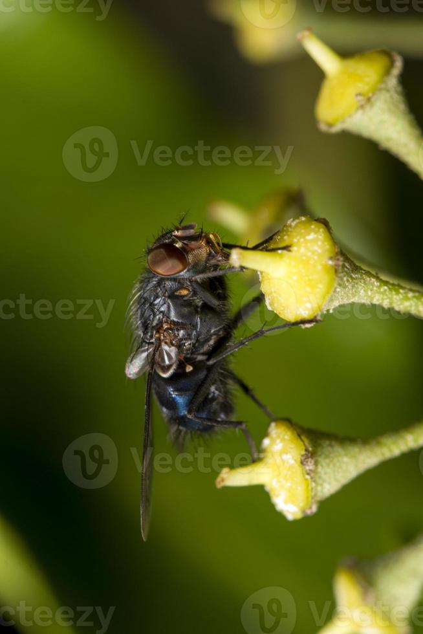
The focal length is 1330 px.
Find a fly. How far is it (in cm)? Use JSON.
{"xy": [187, 342], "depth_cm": 6.5}
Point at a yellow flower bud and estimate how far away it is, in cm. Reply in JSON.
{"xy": [295, 268], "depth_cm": 5.4}
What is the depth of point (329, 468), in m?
0.06
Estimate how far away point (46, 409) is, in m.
0.06
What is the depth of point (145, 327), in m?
0.07
